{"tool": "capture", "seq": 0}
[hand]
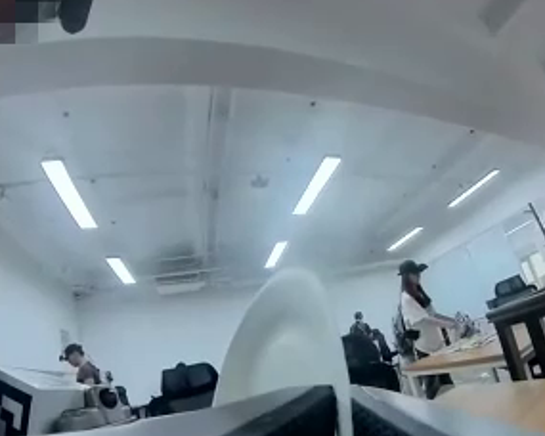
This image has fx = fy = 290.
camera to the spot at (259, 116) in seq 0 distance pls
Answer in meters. 3.27 m
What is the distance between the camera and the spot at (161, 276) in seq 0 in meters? 5.90 m
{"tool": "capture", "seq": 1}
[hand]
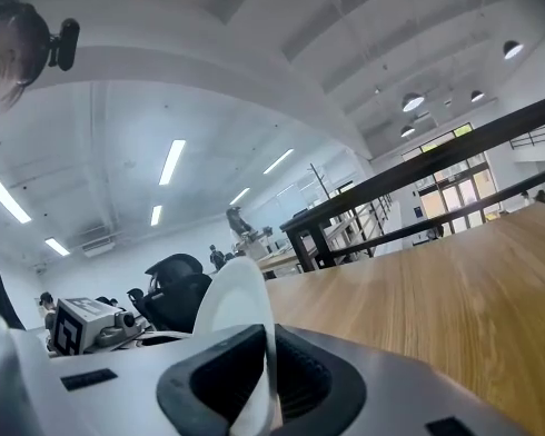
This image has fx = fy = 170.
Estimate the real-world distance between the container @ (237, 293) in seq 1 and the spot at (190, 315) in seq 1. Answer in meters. 0.74 m
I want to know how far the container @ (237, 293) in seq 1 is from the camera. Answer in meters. 0.15 m
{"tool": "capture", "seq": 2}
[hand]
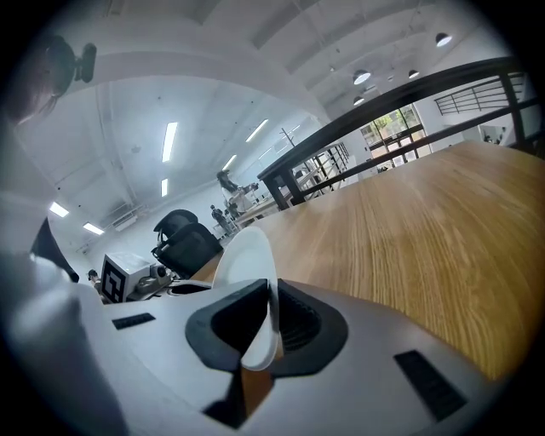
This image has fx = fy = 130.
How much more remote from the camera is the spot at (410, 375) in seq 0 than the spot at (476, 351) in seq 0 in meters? 0.38 m
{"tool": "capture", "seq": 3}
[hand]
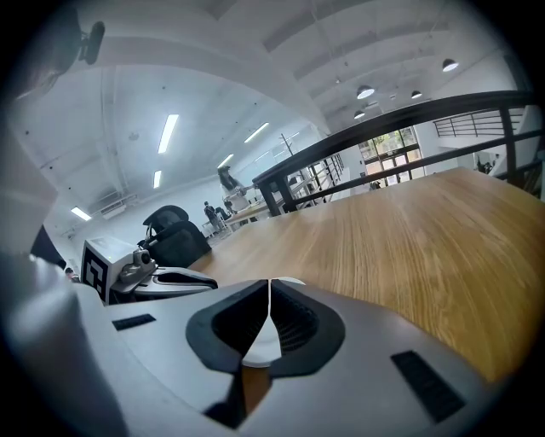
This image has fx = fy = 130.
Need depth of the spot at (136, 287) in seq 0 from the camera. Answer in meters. 5.98 m
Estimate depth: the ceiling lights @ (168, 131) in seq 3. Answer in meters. 1.90 m
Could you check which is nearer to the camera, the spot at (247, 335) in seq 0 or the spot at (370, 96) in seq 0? The spot at (247, 335) in seq 0
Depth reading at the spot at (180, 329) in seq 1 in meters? 0.66 m
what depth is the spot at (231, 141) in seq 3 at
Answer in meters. 5.09 m
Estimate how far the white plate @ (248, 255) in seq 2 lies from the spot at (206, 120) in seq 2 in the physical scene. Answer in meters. 4.64 m
